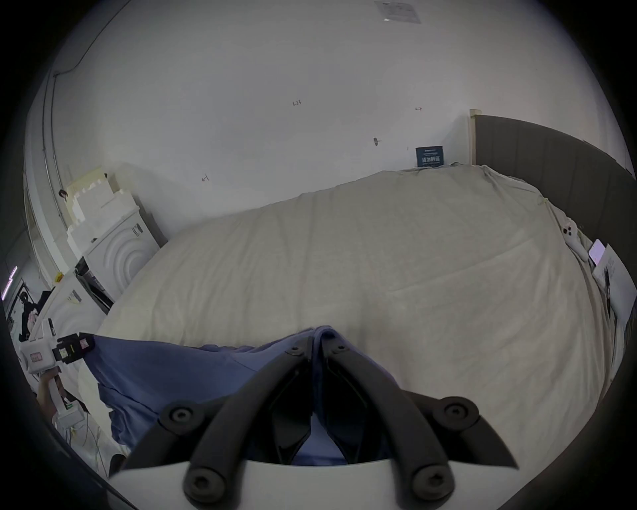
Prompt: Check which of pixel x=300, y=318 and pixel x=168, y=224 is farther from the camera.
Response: Pixel x=168, y=224.

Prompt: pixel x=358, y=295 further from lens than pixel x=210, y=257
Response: Nope.

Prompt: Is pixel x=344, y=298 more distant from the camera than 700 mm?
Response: Nope.

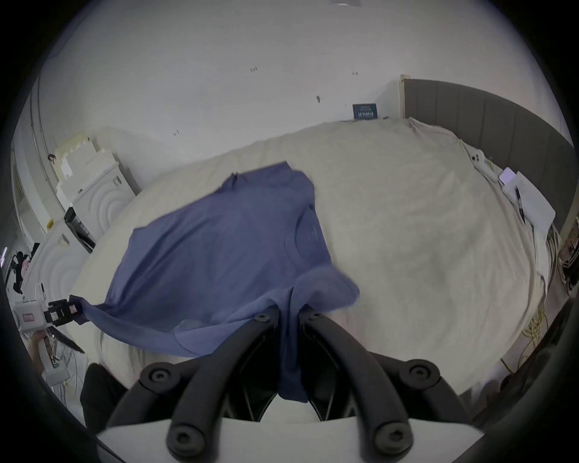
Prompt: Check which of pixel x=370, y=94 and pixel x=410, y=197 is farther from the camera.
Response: Pixel x=370, y=94.

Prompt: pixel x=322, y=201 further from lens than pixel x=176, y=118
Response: Nope.

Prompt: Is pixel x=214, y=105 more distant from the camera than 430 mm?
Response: Yep.

